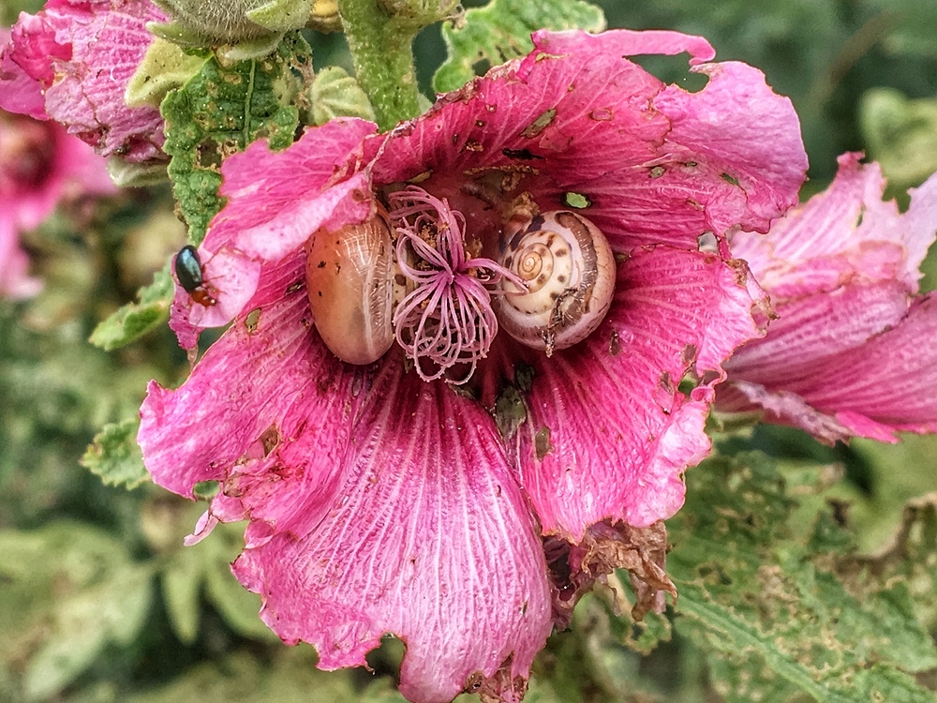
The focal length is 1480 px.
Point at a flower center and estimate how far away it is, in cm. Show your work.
Location: (440, 287)
Edges: (422, 189), (461, 382)
Size in the image = √((461 − 422)² + (382 − 189)²) = 197 px
Physical size ≈ 2.4 cm
Distance from the camera = focal length × physical size ÷ size in the image = 1480 × 2.4 ÷ 197 = 18.0 cm
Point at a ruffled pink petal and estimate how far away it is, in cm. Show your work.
Location: (623, 124)
Edges: (372, 142), (803, 154)
Size in the image = √((803 − 372)² + (154 − 142)²) = 431 px
Physical size ≈ 4.7 cm
Distance from the camera = focal length × physical size ÷ size in the image = 1480 × 4.7 ÷ 431 = 16.1 cm
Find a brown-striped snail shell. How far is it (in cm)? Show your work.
Location: (352, 289)
Edges: (350, 225), (356, 362)
Size in the image = √((356 − 350)² + (362 − 225)²) = 137 px
Physical size ≈ 1.5 cm
Distance from the camera = focal length × physical size ÷ size in the image = 1480 × 1.5 ÷ 137 = 16.2 cm
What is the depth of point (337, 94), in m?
0.168
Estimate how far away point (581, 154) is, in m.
0.169
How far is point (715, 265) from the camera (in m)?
0.165
